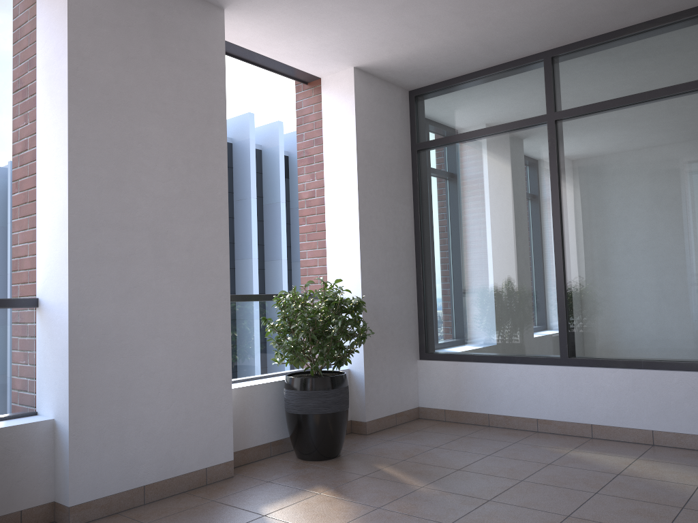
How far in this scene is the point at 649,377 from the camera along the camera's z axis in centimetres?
407

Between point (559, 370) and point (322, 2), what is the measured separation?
3050mm

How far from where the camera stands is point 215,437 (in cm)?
355

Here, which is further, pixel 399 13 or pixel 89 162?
pixel 399 13

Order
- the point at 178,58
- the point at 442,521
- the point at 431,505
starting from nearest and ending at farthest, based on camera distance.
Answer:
1. the point at 442,521
2. the point at 431,505
3. the point at 178,58

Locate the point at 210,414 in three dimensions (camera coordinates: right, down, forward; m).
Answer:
(-0.81, 0.89, 3.53)

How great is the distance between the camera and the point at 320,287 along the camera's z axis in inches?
196

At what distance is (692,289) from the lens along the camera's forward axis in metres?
3.98

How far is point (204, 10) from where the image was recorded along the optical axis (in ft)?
12.2

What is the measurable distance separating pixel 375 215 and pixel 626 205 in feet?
6.10

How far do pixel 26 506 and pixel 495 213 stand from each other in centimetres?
373

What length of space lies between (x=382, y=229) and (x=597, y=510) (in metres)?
2.72

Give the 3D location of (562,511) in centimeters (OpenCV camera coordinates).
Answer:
(101, 119, 287)

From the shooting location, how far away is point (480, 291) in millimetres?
4960

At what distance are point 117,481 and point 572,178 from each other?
363 cm

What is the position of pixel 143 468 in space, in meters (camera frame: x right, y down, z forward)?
(-1.08, 1.09, 3.18)

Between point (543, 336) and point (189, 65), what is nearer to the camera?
point (189, 65)

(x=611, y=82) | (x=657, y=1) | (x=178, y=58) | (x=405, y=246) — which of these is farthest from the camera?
(x=405, y=246)

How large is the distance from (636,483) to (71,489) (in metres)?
2.90

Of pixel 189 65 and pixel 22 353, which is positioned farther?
pixel 189 65

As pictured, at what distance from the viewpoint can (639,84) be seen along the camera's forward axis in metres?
4.23

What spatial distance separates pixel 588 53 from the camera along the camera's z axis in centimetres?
446

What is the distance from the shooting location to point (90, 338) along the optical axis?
301 cm
